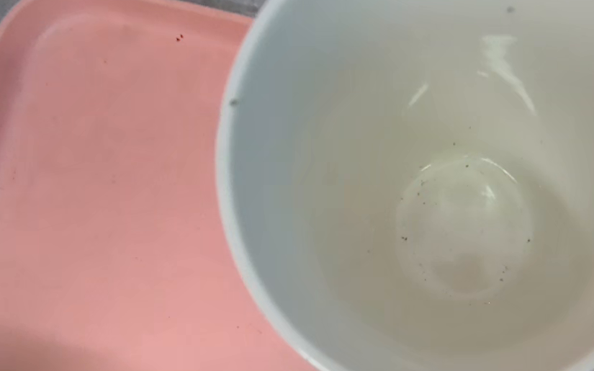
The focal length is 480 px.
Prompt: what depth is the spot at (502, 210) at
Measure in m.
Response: 0.162 meters

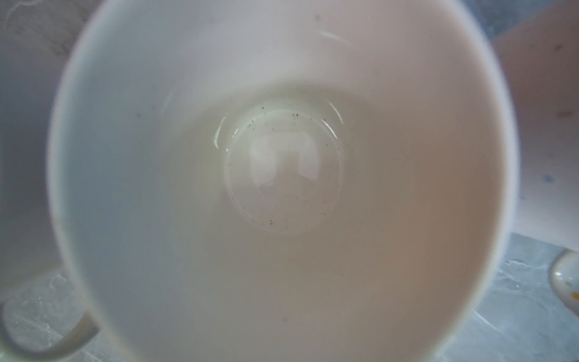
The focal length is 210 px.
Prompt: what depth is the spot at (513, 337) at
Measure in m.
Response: 0.150 meters

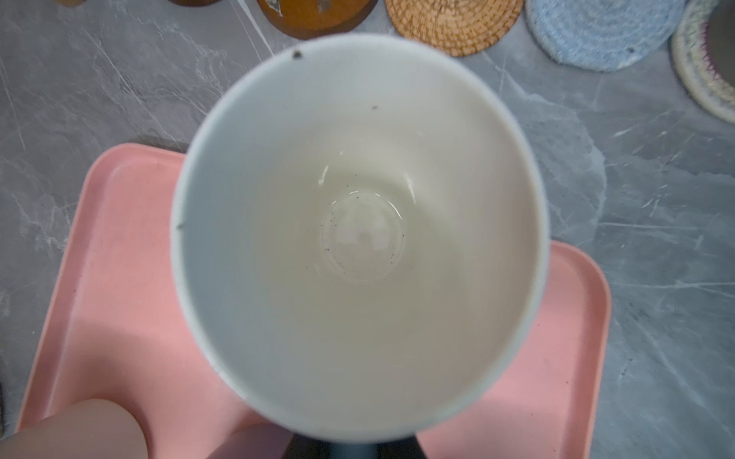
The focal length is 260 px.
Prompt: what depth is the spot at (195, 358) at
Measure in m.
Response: 0.192 meters

